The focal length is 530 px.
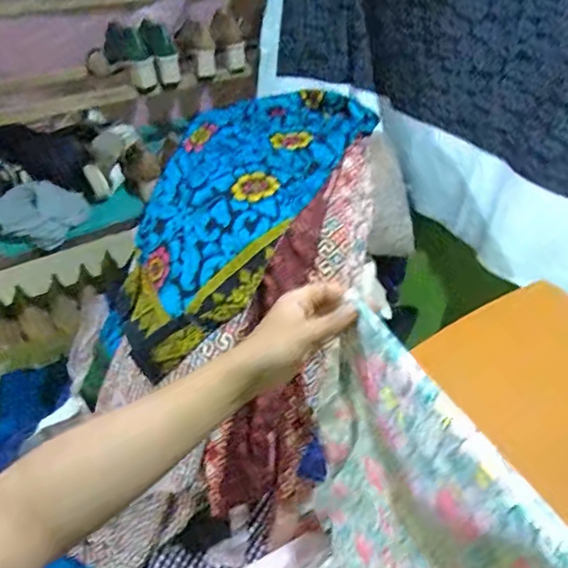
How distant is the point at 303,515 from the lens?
4.222 ft

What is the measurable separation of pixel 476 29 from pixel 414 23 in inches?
6.60

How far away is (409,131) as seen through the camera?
53.63 inches

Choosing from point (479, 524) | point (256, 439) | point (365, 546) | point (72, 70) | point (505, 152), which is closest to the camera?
point (479, 524)

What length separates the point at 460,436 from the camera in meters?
0.376

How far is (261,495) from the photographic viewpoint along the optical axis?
3.702 ft

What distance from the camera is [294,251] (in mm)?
972

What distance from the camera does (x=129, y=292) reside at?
1.107m

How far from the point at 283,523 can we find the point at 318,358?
53.0 cm

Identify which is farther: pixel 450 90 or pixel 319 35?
pixel 319 35

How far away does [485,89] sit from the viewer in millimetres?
1158

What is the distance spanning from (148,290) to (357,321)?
676 mm

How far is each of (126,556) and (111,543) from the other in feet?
0.154

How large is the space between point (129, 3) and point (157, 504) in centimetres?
118.5

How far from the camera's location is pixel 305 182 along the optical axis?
106.7 centimetres

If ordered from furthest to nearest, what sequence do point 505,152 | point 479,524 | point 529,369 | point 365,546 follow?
point 505,152 → point 529,369 → point 365,546 → point 479,524

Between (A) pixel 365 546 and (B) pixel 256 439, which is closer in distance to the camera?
(A) pixel 365 546

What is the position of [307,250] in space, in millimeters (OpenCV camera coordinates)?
(44, -62, 977)

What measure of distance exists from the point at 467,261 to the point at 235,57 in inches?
32.23

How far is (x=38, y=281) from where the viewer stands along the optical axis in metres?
1.591

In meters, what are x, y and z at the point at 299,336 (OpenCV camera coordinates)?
(0.014, 0.045, 0.454)

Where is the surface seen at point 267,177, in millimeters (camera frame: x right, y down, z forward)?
(-32, -206, 1024)
